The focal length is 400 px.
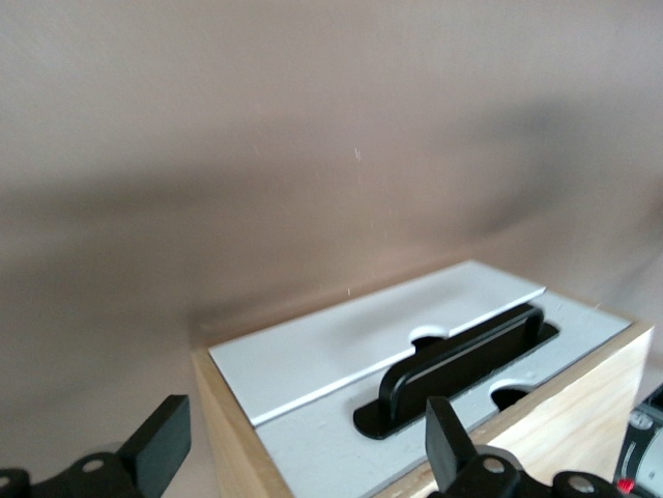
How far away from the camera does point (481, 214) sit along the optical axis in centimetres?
50.6

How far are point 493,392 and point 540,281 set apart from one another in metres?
0.41

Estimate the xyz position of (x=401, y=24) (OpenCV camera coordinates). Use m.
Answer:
(0.061, -0.208, 0.362)

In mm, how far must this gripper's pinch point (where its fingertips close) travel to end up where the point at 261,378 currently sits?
164

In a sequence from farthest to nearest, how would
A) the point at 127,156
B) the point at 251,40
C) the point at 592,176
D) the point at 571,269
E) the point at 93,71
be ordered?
1. the point at 571,269
2. the point at 592,176
3. the point at 251,40
4. the point at 127,156
5. the point at 93,71

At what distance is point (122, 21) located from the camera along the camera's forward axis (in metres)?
0.25

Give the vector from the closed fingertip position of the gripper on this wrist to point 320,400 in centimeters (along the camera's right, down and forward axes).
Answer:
(0.0, 4.4, 12.5)

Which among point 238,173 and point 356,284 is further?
point 356,284

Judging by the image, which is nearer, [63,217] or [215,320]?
[63,217]

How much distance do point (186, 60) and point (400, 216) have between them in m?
0.25

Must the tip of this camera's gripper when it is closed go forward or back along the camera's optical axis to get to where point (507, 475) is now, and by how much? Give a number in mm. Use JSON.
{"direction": "back", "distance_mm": 65}

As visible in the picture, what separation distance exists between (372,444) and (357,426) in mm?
15

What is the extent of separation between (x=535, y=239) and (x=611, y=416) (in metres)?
0.29

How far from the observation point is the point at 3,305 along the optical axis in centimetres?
26.0

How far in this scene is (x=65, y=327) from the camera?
0.931 feet

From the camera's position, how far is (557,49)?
49.5 cm

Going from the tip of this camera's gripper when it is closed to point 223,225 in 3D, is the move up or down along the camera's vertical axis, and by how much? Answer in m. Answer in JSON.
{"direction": "up", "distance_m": 0.085}

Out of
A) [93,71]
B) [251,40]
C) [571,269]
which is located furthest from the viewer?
[571,269]

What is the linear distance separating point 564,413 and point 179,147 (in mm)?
348

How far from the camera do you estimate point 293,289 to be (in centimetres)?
38.3

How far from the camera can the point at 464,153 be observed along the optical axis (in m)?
0.46

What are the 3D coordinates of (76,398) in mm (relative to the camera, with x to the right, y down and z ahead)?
(-196, 110, 301)

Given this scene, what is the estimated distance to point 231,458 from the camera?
0.964 ft

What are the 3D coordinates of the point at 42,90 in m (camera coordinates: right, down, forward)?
(-0.176, -0.098, 0.240)

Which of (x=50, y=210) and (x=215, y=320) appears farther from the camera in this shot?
(x=215, y=320)

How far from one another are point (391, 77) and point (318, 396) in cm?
28.8

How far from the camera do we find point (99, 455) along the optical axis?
10.8cm
